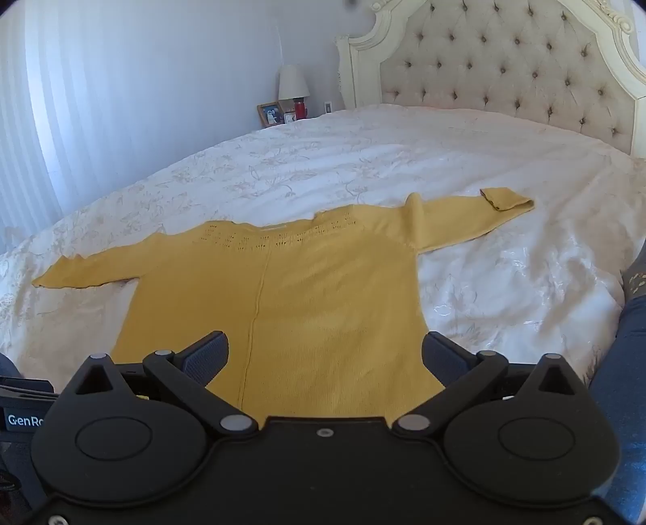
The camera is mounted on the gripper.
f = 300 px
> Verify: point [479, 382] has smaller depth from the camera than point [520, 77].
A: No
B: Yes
B
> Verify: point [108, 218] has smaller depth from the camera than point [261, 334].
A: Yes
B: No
B
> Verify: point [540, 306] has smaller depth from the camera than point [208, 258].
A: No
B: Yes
B
